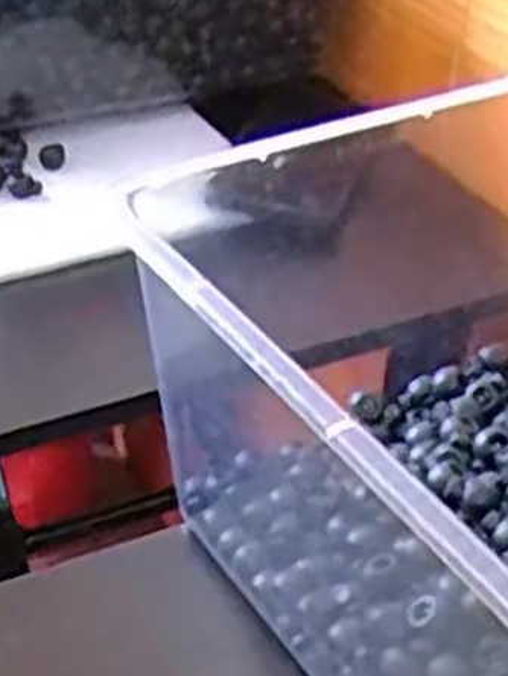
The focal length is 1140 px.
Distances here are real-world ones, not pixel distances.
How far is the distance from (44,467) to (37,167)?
12.22 inches

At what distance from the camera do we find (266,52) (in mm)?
800

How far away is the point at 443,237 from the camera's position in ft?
1.758

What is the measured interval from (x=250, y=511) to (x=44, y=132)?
35.7cm

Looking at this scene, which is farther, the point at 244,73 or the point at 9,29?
the point at 244,73

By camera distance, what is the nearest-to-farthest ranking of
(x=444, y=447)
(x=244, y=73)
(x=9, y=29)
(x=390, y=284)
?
(x=444, y=447)
(x=390, y=284)
(x=9, y=29)
(x=244, y=73)

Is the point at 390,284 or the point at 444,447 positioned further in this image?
the point at 390,284

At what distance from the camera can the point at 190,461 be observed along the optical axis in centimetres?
46.8

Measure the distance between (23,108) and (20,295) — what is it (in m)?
0.168

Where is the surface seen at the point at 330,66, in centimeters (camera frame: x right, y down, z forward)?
(5.2, -18.5, 81.1)

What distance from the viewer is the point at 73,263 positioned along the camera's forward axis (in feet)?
2.083

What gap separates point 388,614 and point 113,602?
0.114 meters

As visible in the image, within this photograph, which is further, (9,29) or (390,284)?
(9,29)

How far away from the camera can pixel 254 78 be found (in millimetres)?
805

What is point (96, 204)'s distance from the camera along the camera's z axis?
2.153 ft

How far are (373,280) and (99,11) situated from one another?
282 millimetres

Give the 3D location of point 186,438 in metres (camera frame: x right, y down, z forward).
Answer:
(-0.028, 0.041, 0.464)

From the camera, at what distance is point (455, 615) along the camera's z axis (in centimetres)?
36.1

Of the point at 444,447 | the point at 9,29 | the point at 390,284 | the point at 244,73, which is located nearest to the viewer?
the point at 444,447

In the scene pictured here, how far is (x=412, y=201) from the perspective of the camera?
507 millimetres

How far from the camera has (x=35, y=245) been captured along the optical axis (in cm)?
64.6

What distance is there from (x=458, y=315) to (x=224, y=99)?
276 millimetres

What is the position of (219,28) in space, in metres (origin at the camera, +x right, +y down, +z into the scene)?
(-0.023, -0.202, 0.773)
